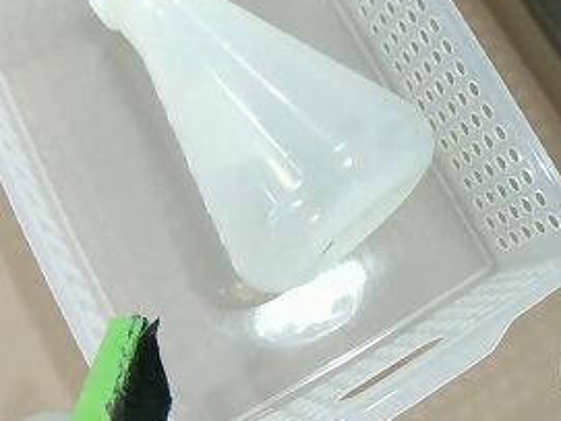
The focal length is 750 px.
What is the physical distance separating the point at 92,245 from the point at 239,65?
0.12 m

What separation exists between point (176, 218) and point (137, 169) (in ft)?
0.10

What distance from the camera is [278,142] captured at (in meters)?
0.30

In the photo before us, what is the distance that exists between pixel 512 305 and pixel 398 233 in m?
0.09

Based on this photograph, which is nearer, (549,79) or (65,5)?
(65,5)

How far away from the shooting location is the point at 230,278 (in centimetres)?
36.1

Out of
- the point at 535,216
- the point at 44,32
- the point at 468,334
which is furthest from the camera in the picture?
the point at 44,32

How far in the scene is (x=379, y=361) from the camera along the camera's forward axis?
0.34 metres

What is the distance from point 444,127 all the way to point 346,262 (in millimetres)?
84

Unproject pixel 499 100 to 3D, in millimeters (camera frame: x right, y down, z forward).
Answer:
(100, -49, 328)

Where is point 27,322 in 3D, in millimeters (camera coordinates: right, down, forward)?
(-120, 55, 343)

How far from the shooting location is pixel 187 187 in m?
0.37

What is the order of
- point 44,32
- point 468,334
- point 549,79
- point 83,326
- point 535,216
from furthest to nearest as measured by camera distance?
point 549,79
point 44,32
point 535,216
point 468,334
point 83,326

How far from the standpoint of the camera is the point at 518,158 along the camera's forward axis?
1.088 feet

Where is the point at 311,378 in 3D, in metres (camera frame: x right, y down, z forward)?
(0.014, 0.082, 0.359)

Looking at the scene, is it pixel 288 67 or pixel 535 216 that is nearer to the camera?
pixel 288 67

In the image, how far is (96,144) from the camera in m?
0.36

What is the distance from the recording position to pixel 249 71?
31.2 centimetres

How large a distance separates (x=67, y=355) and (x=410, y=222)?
7.23 inches

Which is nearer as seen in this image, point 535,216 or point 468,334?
point 468,334

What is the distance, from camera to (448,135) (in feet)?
1.22

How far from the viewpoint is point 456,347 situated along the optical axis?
30.0 cm

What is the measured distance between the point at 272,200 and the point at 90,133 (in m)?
0.12
